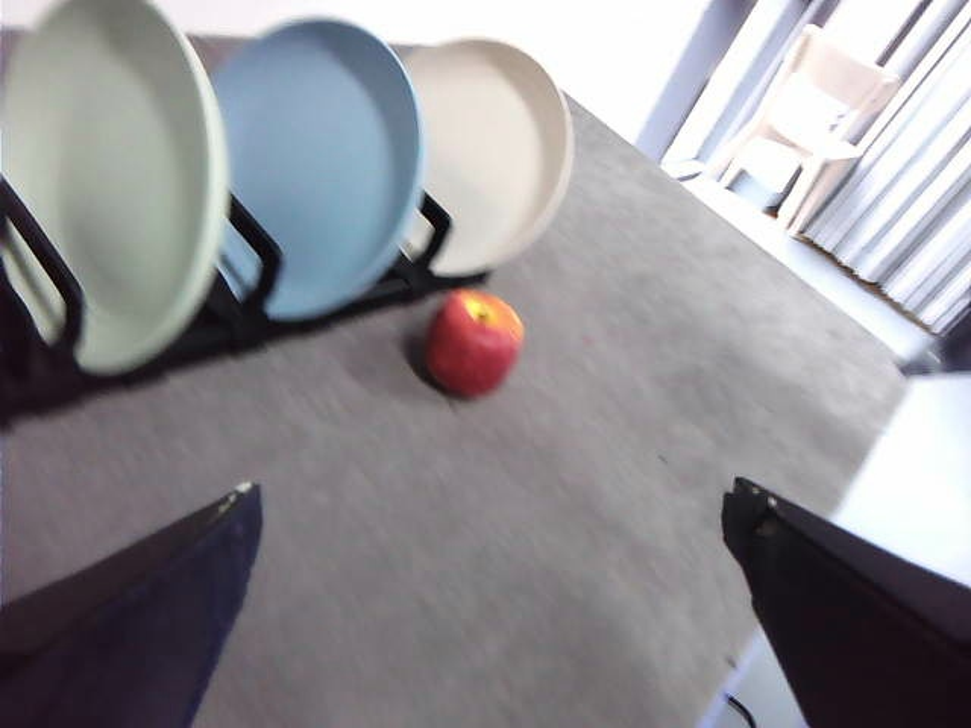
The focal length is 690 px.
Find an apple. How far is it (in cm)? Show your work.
Pixel: (474, 343)
Opposite edges: (434, 312), (505, 378)
Apparent size = √((505 − 434)² + (378 − 312)²) = 97 px
Physical size ≈ 7.0 cm
Distance from the camera = focal length × physical size / apparent size = 690 × 7.0 / 97 = 49.8 cm
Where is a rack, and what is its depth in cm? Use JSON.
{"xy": [229, 325], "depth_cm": 45.1}
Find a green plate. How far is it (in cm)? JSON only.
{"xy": [106, 173], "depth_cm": 40.4}
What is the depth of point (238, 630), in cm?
34.3
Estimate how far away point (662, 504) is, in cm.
52.4
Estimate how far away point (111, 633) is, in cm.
8.7
